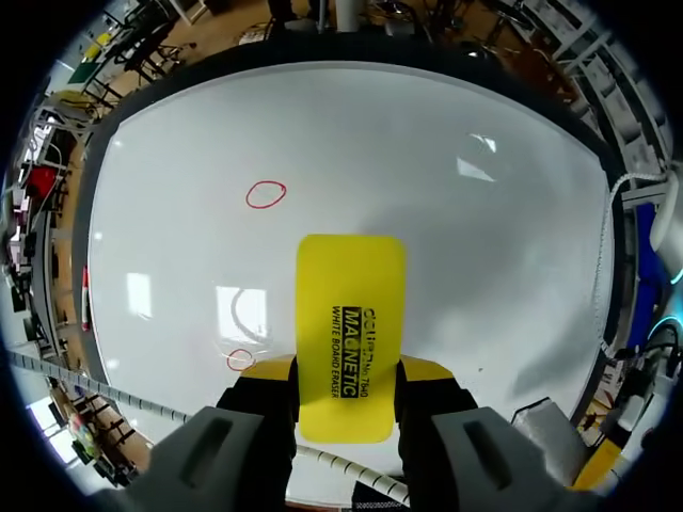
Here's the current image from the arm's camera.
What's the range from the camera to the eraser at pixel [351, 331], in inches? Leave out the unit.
3.4
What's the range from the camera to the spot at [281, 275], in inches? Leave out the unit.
6.9
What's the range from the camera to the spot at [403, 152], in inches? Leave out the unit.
6.8
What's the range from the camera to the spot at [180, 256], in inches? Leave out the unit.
7.0
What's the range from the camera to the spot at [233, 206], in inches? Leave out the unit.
6.9
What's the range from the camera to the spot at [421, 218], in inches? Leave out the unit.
6.8
